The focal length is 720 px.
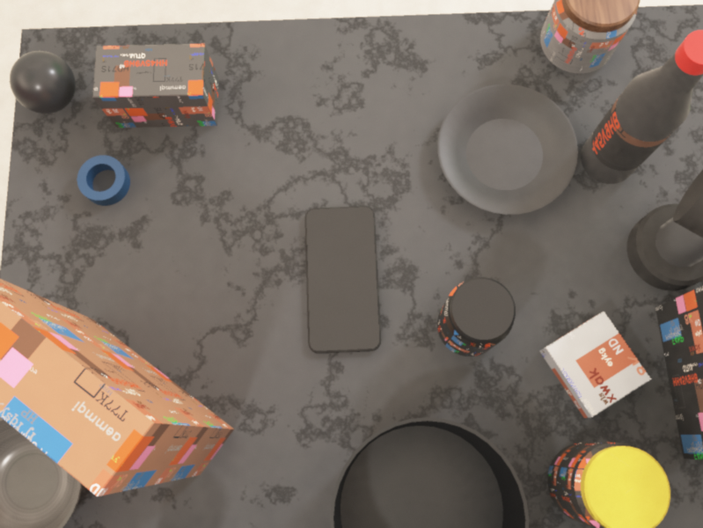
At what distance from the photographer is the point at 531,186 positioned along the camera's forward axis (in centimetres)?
78.1

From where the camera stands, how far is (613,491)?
1.959ft

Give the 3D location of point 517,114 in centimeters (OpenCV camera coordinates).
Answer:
(18.4, -16.5, 80.1)

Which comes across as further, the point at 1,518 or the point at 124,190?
the point at 124,190

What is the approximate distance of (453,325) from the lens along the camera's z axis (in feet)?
2.160

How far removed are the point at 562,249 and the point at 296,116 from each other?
0.326m

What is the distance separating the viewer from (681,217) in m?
0.623

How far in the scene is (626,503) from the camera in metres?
0.595

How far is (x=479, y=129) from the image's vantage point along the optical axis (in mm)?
801

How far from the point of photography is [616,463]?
60.2 cm

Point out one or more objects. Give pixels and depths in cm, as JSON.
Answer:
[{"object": "plate", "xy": [508, 149], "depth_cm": 79.5}, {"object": "phone", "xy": [342, 280], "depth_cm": 76.0}, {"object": "box", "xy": [595, 365], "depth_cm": 71.4}]

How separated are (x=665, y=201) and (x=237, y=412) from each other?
0.507 meters

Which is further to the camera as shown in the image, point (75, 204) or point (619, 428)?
point (75, 204)

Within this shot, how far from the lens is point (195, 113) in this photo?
30.70 inches

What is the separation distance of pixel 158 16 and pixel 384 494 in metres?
1.425

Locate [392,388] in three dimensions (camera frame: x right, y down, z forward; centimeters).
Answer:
(4.2, 12.7, 74.0)

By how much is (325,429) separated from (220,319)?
158 mm

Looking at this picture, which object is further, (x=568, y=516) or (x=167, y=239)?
(x=167, y=239)
